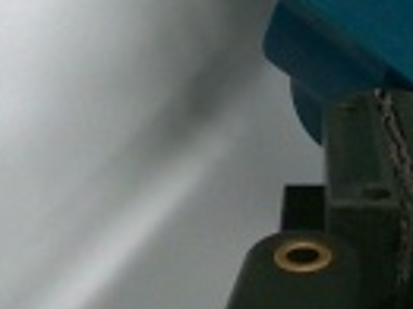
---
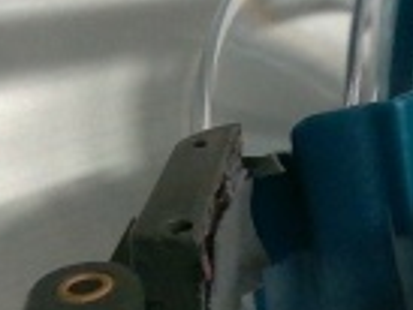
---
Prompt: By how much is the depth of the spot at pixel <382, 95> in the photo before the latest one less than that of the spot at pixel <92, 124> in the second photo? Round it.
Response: 0.07 metres.

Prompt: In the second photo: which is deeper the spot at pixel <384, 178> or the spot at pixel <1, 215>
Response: The spot at pixel <1, 215>.

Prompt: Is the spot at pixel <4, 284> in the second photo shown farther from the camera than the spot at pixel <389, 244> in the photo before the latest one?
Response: Yep.

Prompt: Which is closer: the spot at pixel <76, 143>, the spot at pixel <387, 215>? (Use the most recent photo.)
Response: The spot at pixel <387, 215>.

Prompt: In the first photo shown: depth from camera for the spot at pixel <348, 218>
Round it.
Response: About 0.08 metres.

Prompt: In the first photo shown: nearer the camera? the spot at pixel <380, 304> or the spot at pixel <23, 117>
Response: The spot at pixel <380, 304>.

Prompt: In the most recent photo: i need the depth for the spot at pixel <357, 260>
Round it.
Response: About 0.09 metres.

